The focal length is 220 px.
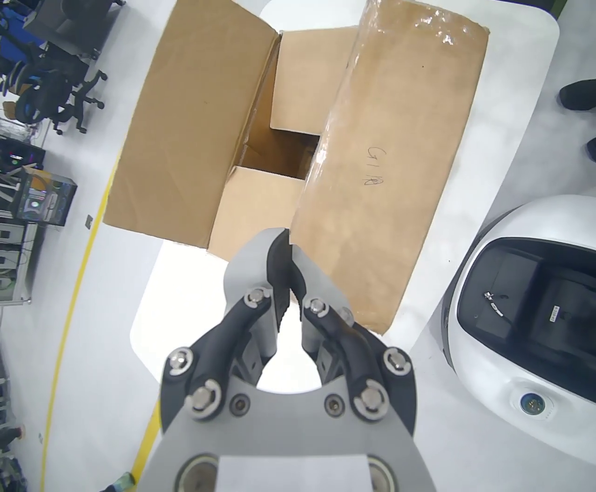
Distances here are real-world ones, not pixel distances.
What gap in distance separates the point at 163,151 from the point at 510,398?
802 mm

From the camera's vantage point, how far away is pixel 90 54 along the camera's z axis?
7.442 ft

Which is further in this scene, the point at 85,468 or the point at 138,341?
the point at 85,468

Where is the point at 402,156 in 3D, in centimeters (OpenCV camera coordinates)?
(10.1, -8.3, 19.7)

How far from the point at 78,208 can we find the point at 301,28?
8.791 feet

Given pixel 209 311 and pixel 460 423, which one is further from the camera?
pixel 460 423

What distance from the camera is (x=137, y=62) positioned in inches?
75.31

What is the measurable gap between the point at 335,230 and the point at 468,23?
0.227 meters

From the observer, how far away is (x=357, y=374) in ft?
0.214

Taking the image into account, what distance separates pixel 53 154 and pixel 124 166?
12.340 feet

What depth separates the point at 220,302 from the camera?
48.4cm

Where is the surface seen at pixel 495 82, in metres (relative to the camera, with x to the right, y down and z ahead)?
(0.315, -0.254, 0.308)

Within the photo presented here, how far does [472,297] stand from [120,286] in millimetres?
2114

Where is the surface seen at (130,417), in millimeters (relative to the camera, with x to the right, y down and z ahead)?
(-1141, 1210, 1491)

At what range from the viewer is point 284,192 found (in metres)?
0.254

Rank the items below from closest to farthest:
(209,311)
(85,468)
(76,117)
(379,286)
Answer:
(379,286) < (209,311) < (85,468) < (76,117)

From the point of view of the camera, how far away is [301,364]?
0.400 meters

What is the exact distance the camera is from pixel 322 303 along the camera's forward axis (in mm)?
89

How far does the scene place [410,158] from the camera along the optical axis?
19.5 centimetres

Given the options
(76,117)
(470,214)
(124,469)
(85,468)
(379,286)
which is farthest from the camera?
(76,117)

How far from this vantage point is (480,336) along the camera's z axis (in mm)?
533

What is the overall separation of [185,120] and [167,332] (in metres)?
0.498

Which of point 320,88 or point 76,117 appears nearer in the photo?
point 320,88
